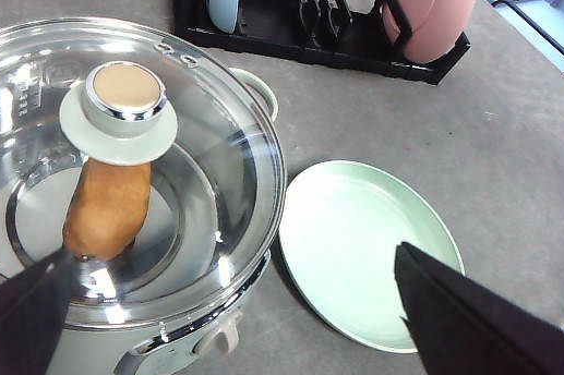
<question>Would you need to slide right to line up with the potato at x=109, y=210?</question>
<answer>no</answer>
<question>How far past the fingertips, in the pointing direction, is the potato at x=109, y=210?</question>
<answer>approx. 0.197 m</answer>
